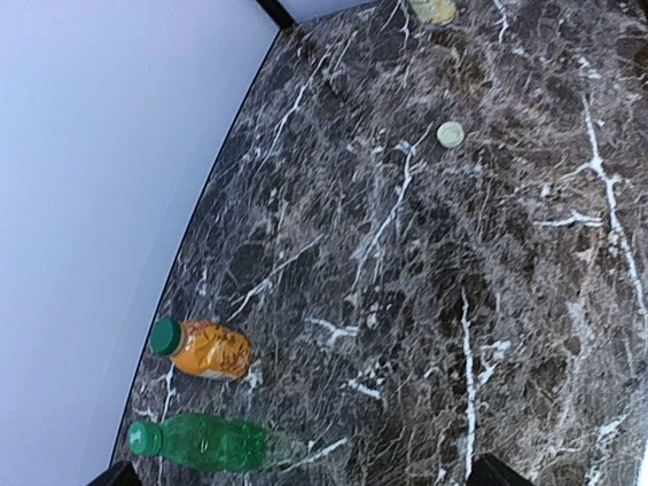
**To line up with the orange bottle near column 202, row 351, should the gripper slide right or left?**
left

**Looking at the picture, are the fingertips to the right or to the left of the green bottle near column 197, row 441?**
right

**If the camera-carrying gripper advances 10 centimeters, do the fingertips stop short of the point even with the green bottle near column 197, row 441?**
yep

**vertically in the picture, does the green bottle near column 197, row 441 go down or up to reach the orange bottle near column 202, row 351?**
up

